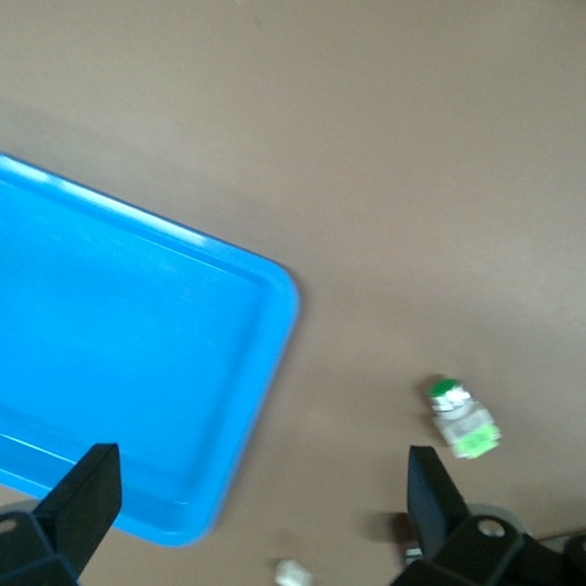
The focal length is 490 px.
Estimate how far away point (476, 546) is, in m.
0.098
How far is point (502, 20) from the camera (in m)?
0.388
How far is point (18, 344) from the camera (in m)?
0.429
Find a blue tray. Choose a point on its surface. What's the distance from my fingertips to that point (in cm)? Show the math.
Where the fingertips would meet: pixel (263, 473), depth ≈ 16.4 cm
Blue tray: pixel (61, 320), depth ≈ 42.6 cm
Forward = object depth - fingertip depth = 42.6 - 16.4 = 26.2 cm
Right of the fingertips ≈ -19.4 cm
Down from the fingertips ≈ -3.4 cm
Straight-line distance = √(forward² + right² + down²) = √(26.2² + (-19.4)² + (-3.4)²) = 32.8 cm
